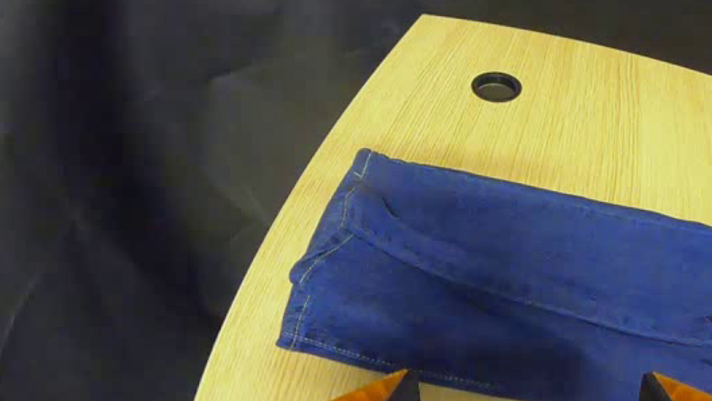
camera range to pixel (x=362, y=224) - 0.33 metres
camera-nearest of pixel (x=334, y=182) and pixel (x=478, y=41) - Pixel (x=334, y=182)
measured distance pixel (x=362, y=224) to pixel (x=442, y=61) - 0.26 metres
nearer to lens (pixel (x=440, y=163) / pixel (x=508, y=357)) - Pixel (x=508, y=357)
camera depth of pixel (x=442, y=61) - 0.48 metres
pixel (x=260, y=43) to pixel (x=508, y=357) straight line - 0.57 metres
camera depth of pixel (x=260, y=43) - 0.60 metres
